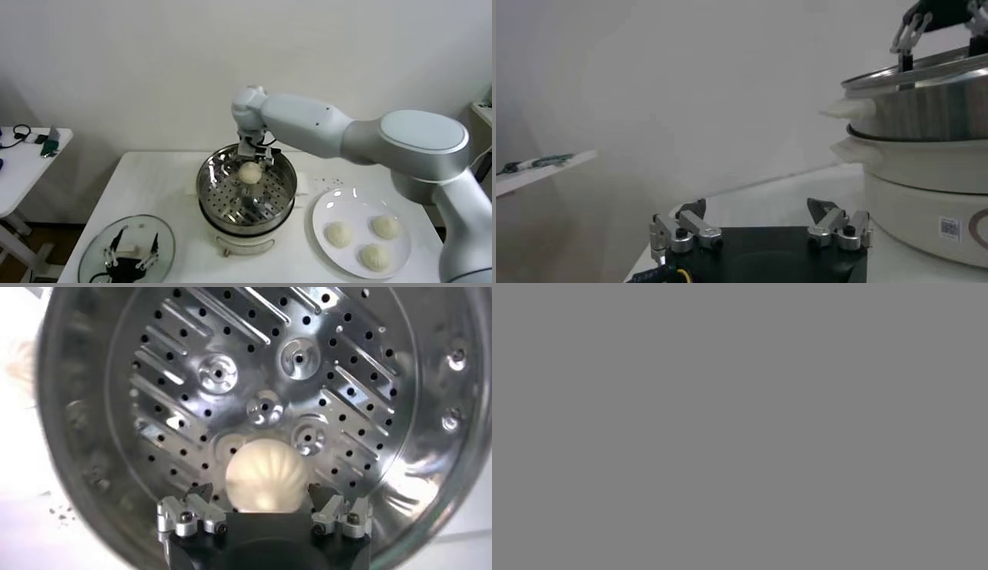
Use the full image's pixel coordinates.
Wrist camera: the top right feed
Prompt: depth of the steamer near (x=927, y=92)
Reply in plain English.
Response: The steamer near (x=927, y=92) has a depth from the camera of 23.7 cm.

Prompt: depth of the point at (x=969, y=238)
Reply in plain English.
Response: The point at (x=969, y=238) has a depth from the camera of 24.9 cm.

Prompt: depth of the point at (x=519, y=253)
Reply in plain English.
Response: The point at (x=519, y=253) has a depth from the camera of 74.5 cm.

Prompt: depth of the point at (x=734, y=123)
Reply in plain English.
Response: The point at (x=734, y=123) has a depth from the camera of 65.3 cm.

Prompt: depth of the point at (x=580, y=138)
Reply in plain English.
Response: The point at (x=580, y=138) has a depth from the camera of 66.5 cm.

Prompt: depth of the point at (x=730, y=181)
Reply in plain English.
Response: The point at (x=730, y=181) has a depth from the camera of 68.8 cm.

